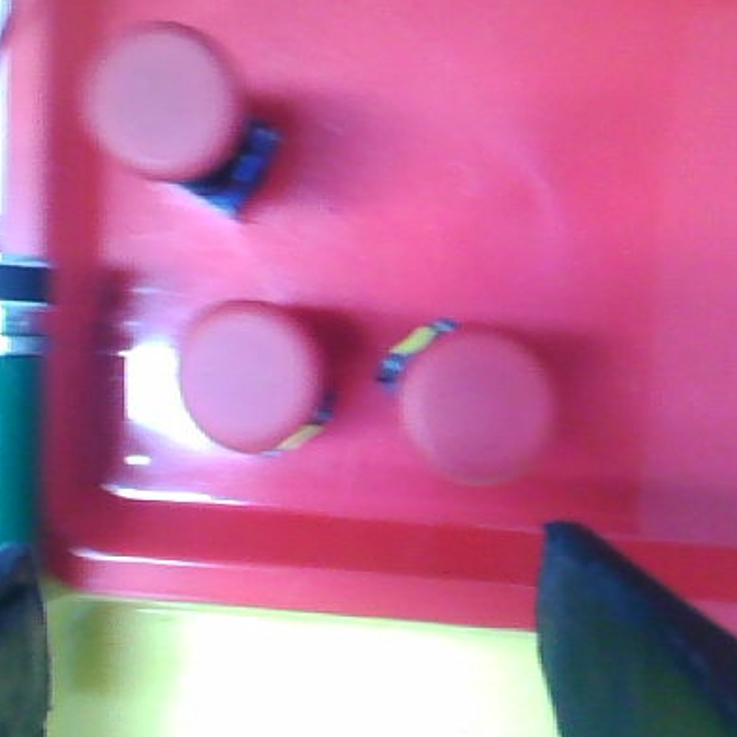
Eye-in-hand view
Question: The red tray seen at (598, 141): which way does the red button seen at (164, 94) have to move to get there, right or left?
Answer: right

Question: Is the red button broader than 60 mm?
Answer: no

